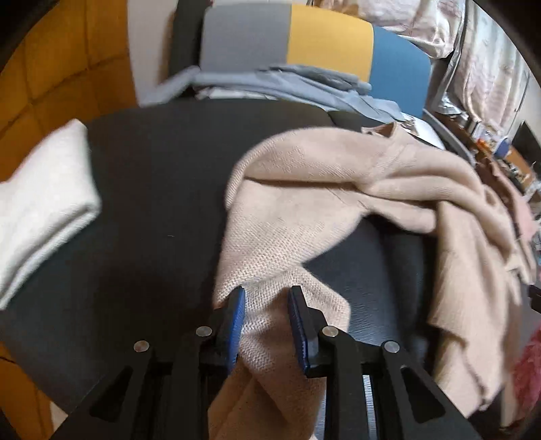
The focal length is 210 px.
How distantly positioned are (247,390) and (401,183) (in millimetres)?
210

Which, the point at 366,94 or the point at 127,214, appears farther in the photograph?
the point at 366,94

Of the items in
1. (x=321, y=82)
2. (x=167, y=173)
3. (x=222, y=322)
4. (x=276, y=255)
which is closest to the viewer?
(x=222, y=322)

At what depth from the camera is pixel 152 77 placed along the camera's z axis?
83.1 cm

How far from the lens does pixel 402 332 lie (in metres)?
0.127

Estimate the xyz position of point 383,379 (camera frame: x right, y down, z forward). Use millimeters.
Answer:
(41, 50, 51)

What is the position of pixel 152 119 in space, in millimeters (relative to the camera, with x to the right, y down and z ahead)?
(-210, -216, 299)

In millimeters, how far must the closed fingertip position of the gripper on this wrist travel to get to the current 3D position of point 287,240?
36

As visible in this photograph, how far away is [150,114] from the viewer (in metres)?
0.315

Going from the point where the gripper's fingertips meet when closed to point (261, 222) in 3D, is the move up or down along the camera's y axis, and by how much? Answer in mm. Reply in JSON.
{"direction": "up", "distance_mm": 45}

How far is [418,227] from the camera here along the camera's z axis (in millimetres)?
170

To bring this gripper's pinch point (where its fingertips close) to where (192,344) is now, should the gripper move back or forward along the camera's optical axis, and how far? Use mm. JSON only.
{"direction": "back", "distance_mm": 64}

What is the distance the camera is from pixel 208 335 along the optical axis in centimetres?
7.2

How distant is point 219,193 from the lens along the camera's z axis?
0.197 metres

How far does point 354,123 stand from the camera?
0.336 m

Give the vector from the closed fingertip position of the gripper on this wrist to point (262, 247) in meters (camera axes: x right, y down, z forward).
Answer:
(-0.002, -0.028, 0.003)

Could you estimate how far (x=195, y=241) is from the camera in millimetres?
165

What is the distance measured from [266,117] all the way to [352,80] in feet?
1.963

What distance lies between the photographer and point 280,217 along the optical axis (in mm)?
152

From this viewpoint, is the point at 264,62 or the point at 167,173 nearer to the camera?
the point at 167,173

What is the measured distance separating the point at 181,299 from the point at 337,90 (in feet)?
2.773

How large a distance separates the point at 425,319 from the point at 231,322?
16.7cm

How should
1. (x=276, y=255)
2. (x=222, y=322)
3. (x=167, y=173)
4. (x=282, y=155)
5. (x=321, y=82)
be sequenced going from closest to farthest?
(x=222, y=322)
(x=276, y=255)
(x=282, y=155)
(x=167, y=173)
(x=321, y=82)

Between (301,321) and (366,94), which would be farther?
(366,94)

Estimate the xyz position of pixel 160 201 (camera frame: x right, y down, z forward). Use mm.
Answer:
(-105, -35, 187)

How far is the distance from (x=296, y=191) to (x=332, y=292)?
0.296ft

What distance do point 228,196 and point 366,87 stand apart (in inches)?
35.47
